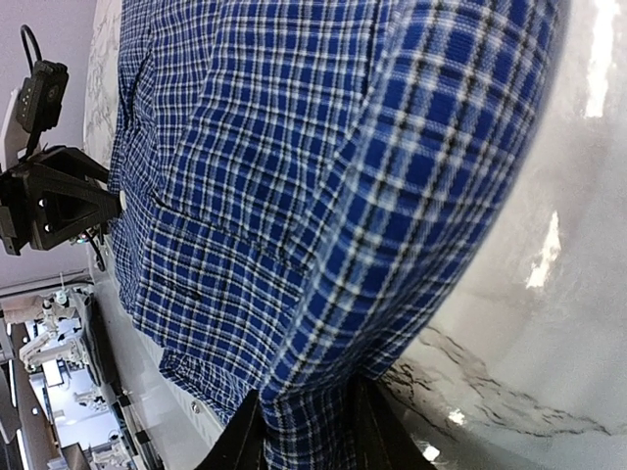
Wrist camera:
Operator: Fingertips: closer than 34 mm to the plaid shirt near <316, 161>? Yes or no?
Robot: No
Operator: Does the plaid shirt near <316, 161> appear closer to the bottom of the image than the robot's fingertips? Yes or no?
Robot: No
